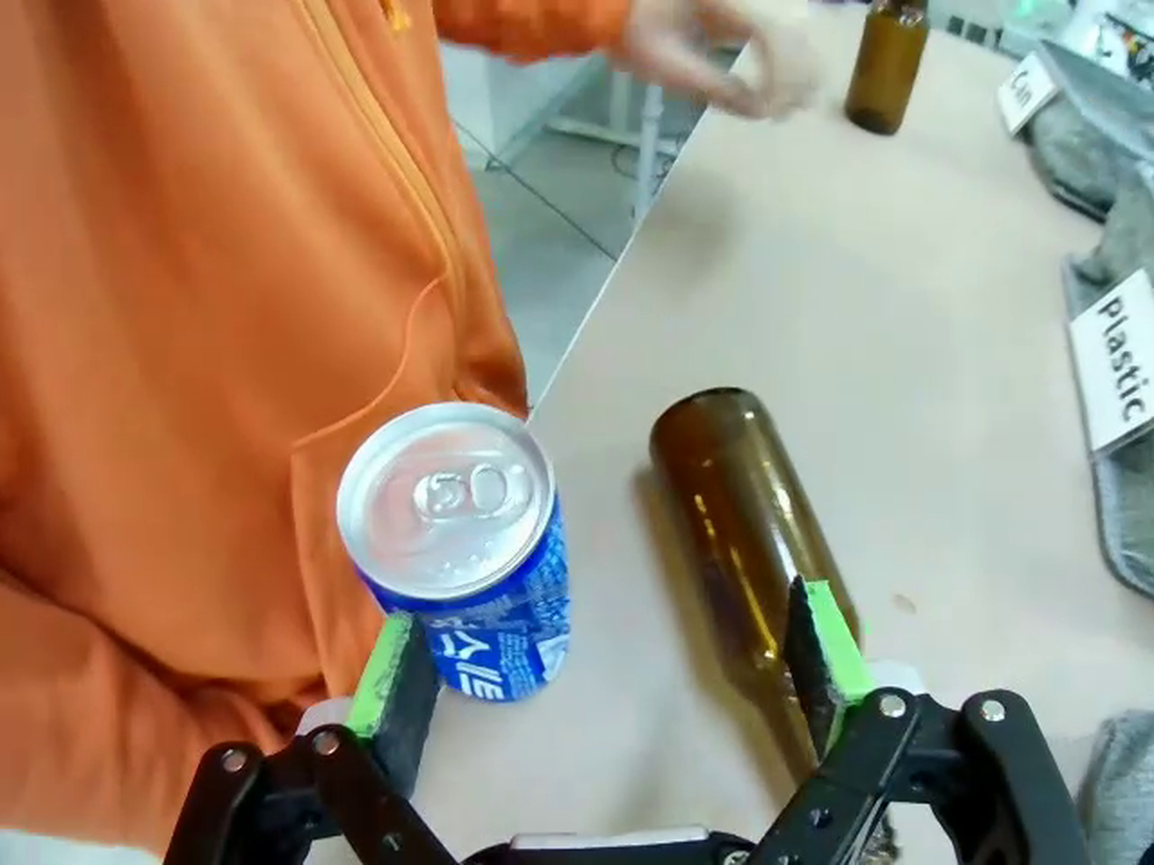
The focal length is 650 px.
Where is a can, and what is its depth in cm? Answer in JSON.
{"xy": [451, 527], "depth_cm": 14.6}
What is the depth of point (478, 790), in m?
0.22
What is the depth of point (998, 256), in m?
0.39
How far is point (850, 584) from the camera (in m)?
0.27
